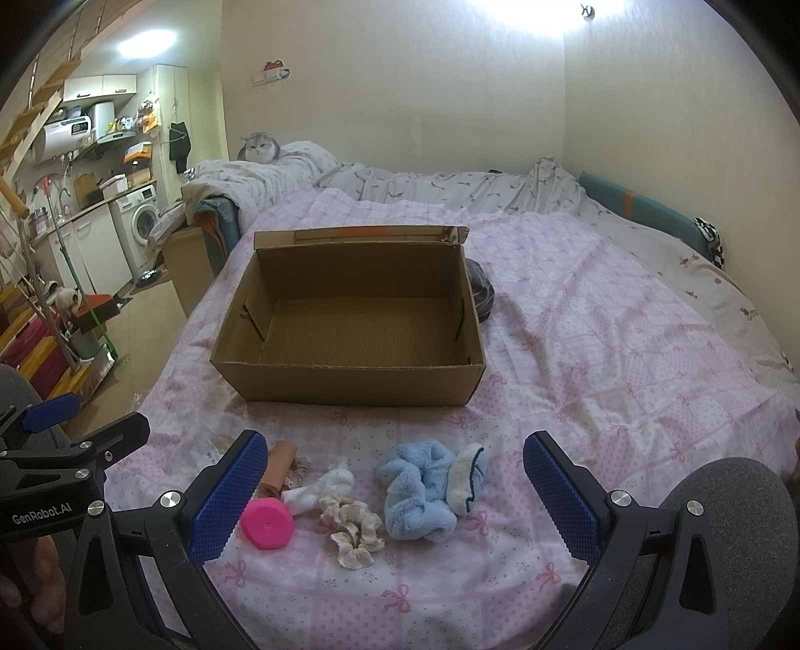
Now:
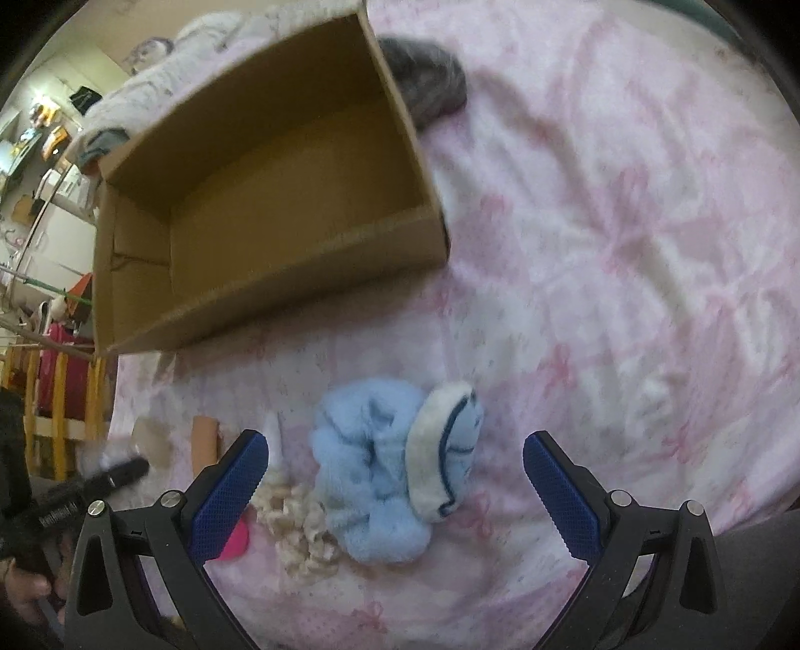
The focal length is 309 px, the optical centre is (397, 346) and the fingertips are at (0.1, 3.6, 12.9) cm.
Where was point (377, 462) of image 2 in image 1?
[429, 481]
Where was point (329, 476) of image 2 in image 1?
[408, 475]
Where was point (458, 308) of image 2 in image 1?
[472, 425]
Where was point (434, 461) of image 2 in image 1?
[468, 470]
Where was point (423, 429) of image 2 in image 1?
[464, 455]
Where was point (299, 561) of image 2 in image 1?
[349, 548]
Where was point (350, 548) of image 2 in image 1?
[408, 523]
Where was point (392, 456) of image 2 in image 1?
[440, 475]
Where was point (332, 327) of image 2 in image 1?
[398, 419]
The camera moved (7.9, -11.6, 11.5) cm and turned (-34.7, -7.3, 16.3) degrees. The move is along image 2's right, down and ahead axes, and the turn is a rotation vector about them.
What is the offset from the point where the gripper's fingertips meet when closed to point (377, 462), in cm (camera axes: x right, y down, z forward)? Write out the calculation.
Match in image 1: (429, 481)
Lens distortion: small
Corrected for the turn = (429, 481) rotated by (34.7, 7.3, -16.3) degrees = (476, 269)
Disparity in y = 269 - 462 = -193 px
Pixels from centre = 269 - 346 = -77 px
Depth = (focal length · move down - pixels from centre · move ahead) / disparity = (309 · (-11.6) - (-77) · 11.5) / (-193) = (-3584.4 - (-885.5)) / (-193) = -2698.9 / (-193) = 14.0 cm
Right of the camera ≈ -1.0 cm
Down from the camera ≈ 5.5 cm
From the fingertips = (right, down, depth) - fingertips = (-1.0, 5.5, 14.0) - (0.1, 3.6, 12.9) = (-1.1, 1.9, 1.1) cm
If I closed now, would that point be between the fingertips? no
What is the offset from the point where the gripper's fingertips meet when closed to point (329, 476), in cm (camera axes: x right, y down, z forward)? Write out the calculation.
Match in image 1: (408, 475)
Lens distortion: small
Corrected for the turn = (408, 475) rotated by (34.7, 7.3, -16.3) degrees = (455, 269)
Disparity in y = 269 - 476 = -207 px
Pixels from centre = 269 - 346 = -77 px
Depth = (focal length · move down - pixels from centre · move ahead) / disparity = (309 · (-11.6) - (-77) · 11.5) / (-207) = (-3584.4 - (-885.5)) / (-207) = -2698.9 / (-207) = 13.0 cm
Right of the camera ≈ -3.1 cm
Down from the camera ≈ 5.9 cm
From the fingertips = (right, down, depth) - fingertips = (-3.1, 5.9, 13.0) - (0.1, 3.6, 12.9) = (-3.2, 2.3, 0.1) cm
If I closed now, would that point be between the fingertips? no
